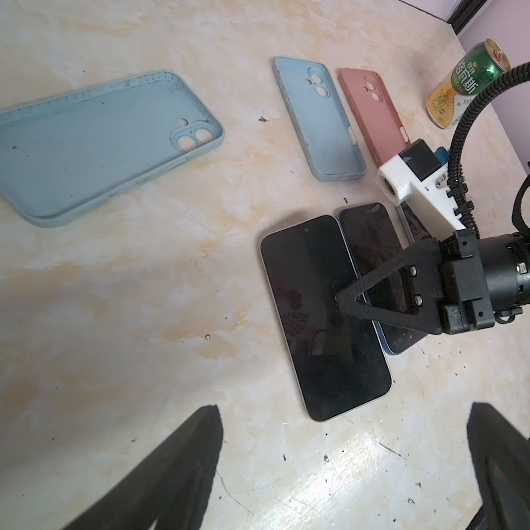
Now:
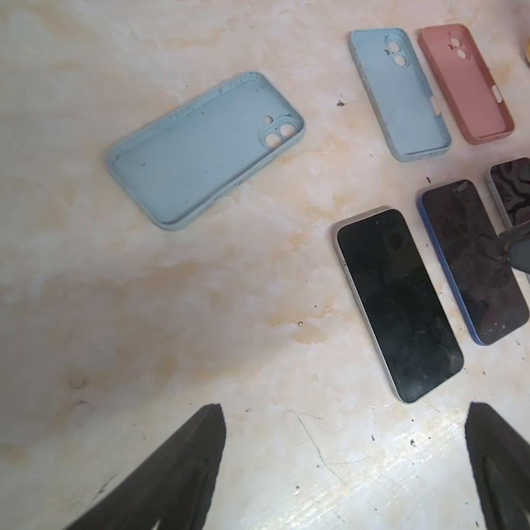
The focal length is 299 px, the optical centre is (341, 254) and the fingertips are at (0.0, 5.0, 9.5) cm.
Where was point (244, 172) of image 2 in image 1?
[150, 171]
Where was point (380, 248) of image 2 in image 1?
[309, 257]
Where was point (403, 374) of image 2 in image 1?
[315, 388]
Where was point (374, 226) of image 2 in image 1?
[303, 234]
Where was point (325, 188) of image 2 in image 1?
[243, 197]
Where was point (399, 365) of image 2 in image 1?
[315, 377]
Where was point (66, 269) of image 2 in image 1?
out of view
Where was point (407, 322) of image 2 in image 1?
[329, 334]
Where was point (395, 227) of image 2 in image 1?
[325, 235]
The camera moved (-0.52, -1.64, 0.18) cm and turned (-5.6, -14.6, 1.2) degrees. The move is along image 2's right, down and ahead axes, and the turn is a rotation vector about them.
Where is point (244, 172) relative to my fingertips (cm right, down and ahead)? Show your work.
Same point in image 1: (150, 171)
Lens distortion: small
With the camera's turn undone = (150, 171) rotated by (5.6, 14.6, -1.2) degrees = (238, 153)
Disparity in y = 153 - 172 = -19 px
Pixels from centre = 153 - 254 = -101 px
Depth = (focal length · move down - pixels from centre · move ahead) / disparity = (299 · (-1.64) - (-101) · 0.18) / (-19) = (-490.36 - (-18.18)) / (-19) = -472.18 / (-19) = 24.9 cm
Right of the camera ≈ -8.0 cm
Down from the camera ≈ -6.3 cm
Offset = (right, down, depth) - fingertips = (-8.0, -6.3, 24.9) - (0.0, 5.0, 9.5) = (-8.0, -11.3, 15.4) cm
Between the fingers? no
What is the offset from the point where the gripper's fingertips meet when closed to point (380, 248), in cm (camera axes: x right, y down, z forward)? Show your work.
Same point in image 1: (309, 257)
Lens distortion: small, but non-square pixels can throw off triangulation
Depth ≈ 26.3 cm
Right of the camera = (x - centre x) · depth / focal length = (380 - 341) · 26.3 / 299 = 3.4 cm
Down from the camera = (y - centre y) · depth / focal length = (248 - 254) · 26.3 / 299 = -0.5 cm
Offset = (right, down, depth) - fingertips = (3.4, -0.5, 26.3) - (0.0, 5.0, 9.5) = (3.4, -5.5, 16.8) cm
Between the fingers? no
